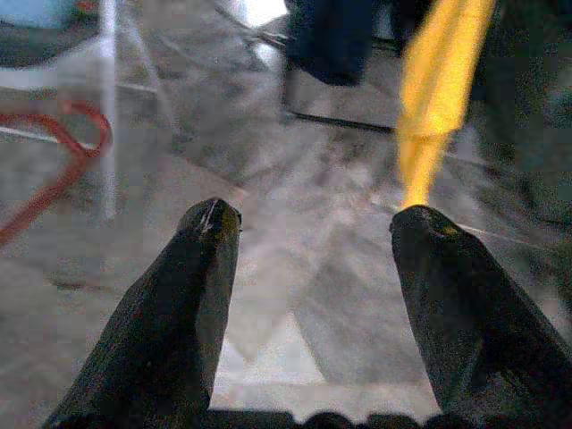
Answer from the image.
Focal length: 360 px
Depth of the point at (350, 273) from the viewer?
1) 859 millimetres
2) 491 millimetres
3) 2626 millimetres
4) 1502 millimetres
1) 859 millimetres
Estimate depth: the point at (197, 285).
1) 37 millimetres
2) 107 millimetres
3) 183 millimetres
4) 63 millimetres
4) 63 millimetres
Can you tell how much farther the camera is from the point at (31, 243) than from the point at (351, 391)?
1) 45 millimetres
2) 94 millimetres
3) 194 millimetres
3) 194 millimetres
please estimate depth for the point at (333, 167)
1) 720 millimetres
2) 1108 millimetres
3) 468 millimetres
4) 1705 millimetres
2) 1108 millimetres
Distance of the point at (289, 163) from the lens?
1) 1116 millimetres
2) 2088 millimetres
1) 1116 millimetres
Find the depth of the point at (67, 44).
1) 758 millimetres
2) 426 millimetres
1) 758 millimetres
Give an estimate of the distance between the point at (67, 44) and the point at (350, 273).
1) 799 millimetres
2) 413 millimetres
1) 799 millimetres
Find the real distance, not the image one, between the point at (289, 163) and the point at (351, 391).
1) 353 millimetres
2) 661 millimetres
2) 661 millimetres
